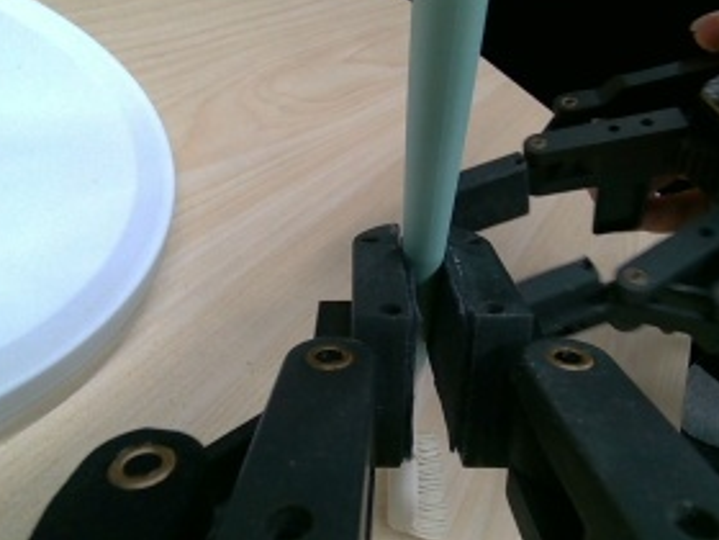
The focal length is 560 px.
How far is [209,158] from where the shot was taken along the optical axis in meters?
0.238

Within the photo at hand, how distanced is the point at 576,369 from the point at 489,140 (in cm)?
30.3

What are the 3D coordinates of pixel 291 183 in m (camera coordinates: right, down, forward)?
(-0.030, -0.038, 0.249)

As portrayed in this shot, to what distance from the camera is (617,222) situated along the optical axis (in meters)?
0.210

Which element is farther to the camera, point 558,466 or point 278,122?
point 278,122

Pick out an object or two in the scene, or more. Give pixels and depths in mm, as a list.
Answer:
- teal handle (445, 109): 75 mm

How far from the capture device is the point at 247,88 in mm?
279

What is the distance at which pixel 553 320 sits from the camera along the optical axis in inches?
5.84

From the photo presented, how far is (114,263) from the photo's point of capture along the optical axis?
0.574ft

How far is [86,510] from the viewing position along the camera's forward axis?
0.055m

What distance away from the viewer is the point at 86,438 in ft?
0.497

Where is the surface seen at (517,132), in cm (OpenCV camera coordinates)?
(10.9, -9.4, 38.0)

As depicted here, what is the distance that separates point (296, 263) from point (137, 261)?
6.3 centimetres

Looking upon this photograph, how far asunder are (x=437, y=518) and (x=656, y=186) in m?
0.138

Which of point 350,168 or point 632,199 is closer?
point 632,199

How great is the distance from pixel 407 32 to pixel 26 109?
0.279m

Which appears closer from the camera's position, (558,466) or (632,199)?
(558,466)

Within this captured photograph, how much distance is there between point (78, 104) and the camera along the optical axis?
0.210 metres
